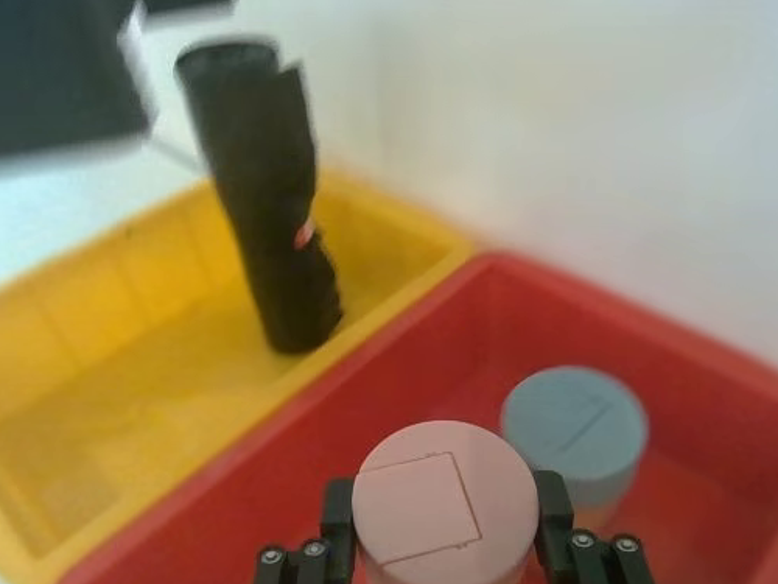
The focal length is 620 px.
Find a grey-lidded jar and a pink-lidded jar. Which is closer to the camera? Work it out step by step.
Grey-lidded jar: at (573, 425), depth: about 21.6 cm
Pink-lidded jar: at (425, 536), depth: about 15.4 cm
Compare the depths: 15.4 < 21.6
Answer: pink-lidded jar
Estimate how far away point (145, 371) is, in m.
0.36
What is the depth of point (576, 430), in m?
0.21
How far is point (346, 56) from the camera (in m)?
0.33
